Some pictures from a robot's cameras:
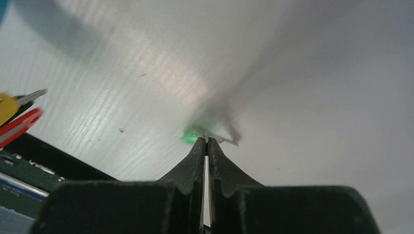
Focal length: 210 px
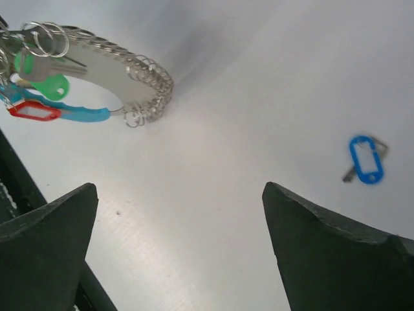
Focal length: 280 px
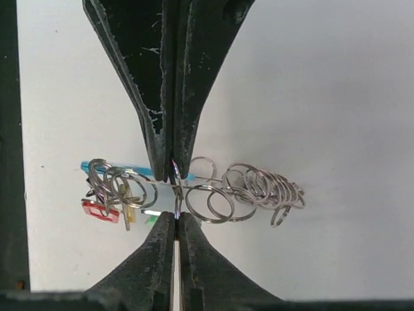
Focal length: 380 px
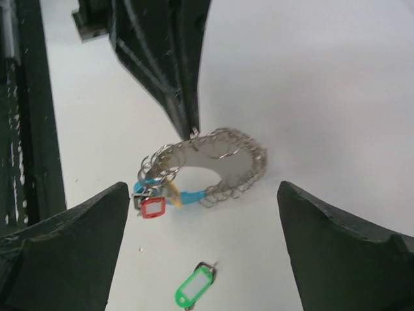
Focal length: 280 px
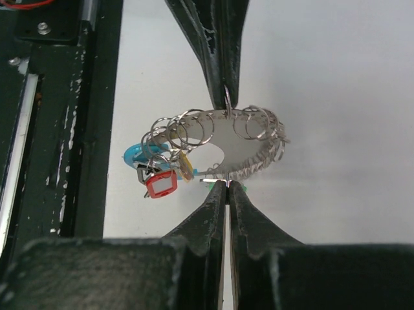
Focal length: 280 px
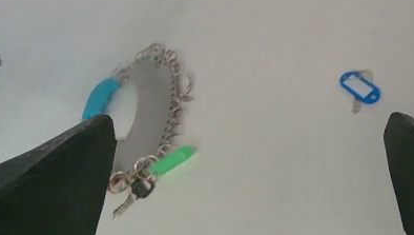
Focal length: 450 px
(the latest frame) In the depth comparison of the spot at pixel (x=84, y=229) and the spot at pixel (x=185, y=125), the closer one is the spot at pixel (x=84, y=229).
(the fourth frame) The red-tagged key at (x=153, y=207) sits 24 cm from the camera.
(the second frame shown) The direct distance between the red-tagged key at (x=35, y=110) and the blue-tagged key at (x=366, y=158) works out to 31 cm.
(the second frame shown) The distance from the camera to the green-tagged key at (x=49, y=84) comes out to 20 cm.
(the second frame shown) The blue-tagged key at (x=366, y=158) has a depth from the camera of 28 cm.
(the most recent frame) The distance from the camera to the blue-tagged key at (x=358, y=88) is 45 cm.
